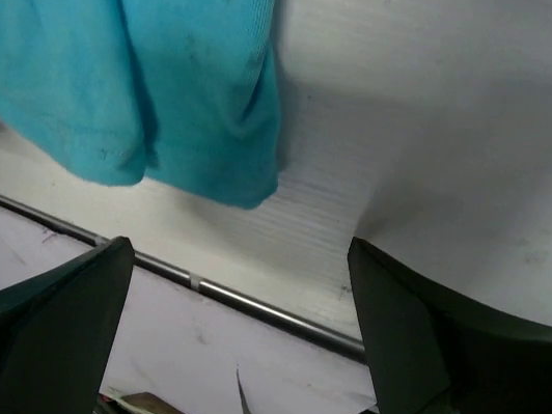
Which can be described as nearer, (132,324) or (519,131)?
(519,131)

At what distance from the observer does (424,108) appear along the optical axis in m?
0.102

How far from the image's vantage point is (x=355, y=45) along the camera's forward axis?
96mm

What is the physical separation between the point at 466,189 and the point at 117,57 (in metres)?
0.105

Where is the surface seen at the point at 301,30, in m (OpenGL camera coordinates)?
(0.006, 0.043, -0.098)

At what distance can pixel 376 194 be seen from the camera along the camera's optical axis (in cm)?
13.0

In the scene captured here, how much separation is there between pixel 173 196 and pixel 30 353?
9.9 cm

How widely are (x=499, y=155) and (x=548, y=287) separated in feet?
0.187

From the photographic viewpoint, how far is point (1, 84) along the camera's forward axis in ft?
0.461

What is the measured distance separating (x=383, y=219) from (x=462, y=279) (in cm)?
3.7

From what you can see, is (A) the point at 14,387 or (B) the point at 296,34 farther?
(B) the point at 296,34

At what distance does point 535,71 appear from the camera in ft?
0.285

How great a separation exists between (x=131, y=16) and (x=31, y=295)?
7.4 cm

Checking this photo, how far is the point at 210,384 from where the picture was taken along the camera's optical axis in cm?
39.2

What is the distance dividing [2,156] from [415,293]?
0.691 feet

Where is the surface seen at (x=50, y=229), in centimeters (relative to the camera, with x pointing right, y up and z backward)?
(-14.0, -1.4, -24.5)

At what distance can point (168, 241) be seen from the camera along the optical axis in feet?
0.674

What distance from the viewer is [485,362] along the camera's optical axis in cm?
6.4

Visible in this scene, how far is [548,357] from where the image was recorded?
0.051 meters

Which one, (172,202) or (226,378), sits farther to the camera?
(226,378)

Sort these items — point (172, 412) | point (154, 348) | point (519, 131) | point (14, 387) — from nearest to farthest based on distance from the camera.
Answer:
point (14, 387)
point (519, 131)
point (154, 348)
point (172, 412)

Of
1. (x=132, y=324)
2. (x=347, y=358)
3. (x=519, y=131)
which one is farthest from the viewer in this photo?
(x=132, y=324)

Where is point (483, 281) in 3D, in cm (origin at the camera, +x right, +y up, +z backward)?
(7.1, -2.6, -14.2)
